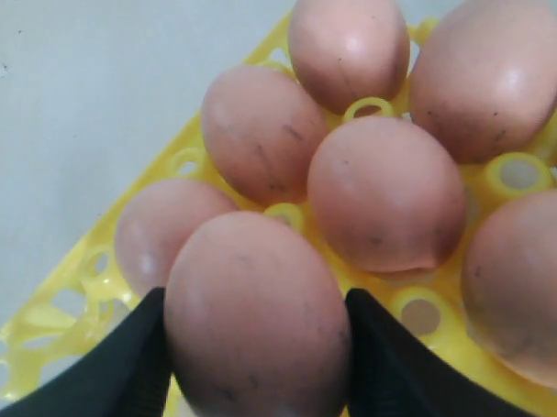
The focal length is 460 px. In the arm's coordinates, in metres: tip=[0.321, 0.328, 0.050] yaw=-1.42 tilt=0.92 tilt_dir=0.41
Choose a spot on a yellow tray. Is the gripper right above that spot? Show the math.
Yellow tray: pixel (72, 316)
Spot straight below the gripper: (262, 331)
Offset right in the image: about -0.093 m
Offset up in the image: about 0.023 m
Image right, in the arm's axes = (cos(yaw), sin(yaw)) = (cos(-1.42), sin(-1.42)) = (0.150, -0.989)
Image up, in the arm's axes = (-sin(yaw), cos(yaw)) = (0.989, 0.150)
Move = offset right * image right + offset up * image up = -0.093 * (0.150, -0.989) + 0.023 * (0.989, 0.150) = (0.009, 0.095) m
Goal = tip + move = (0.321, 0.328) + (0.009, 0.095) = (0.330, 0.423) m
Length of the move = sqrt(0.009^2 + 0.095^2) = 0.095 m
Lined up (within 0.02 m)? 0.095 >= 0.02, so no
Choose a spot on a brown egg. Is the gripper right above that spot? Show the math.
Brown egg: pixel (256, 321)
Spot straight below the gripper: (262, 331)
Offset right in the image: about 0.009 m
Offset up in the image: about -0.007 m, ignoring height (the point only appears above the landing spot because of the viewpoint)
Image right, in the arm's axes = (cos(yaw), sin(yaw)) = (cos(-1.42), sin(-1.42)) = (0.150, -0.989)
Image up, in the arm's axes = (-sin(yaw), cos(yaw)) = (0.989, 0.150)
Move = offset right * image right + offset up * image up = 0.009 * (0.150, -0.989) + (-0.007) * (0.989, 0.150) = (-0.006, -0.010) m
Goal = tip + move = (0.321, 0.328) + (-0.006, -0.010) = (0.315, 0.318) m
Length of the move = sqrt((-0.006)^2 + (-0.010)^2) = 0.012 m
Lined up (within 0.02 m)? 0.012 < 0.02, so yes
